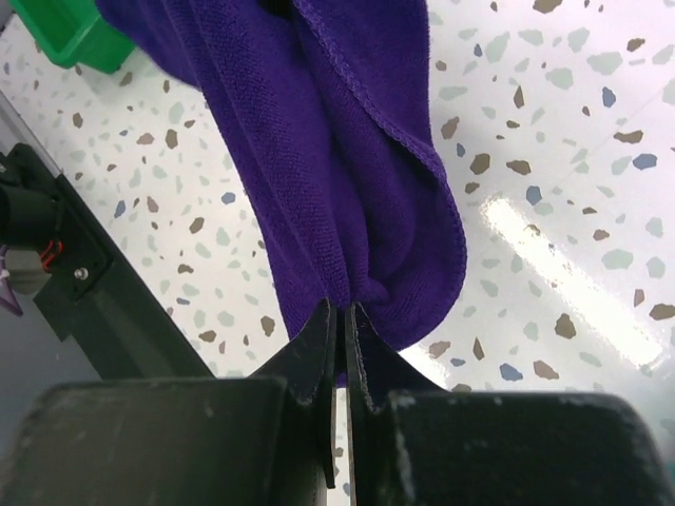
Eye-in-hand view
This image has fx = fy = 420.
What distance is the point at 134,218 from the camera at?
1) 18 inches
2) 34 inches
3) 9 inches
1

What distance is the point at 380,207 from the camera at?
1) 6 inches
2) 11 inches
1

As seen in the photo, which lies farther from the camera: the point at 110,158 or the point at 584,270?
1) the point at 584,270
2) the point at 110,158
2

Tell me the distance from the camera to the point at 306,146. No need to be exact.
6 inches.

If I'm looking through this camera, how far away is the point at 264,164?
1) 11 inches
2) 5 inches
2

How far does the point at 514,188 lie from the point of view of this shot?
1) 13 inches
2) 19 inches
1

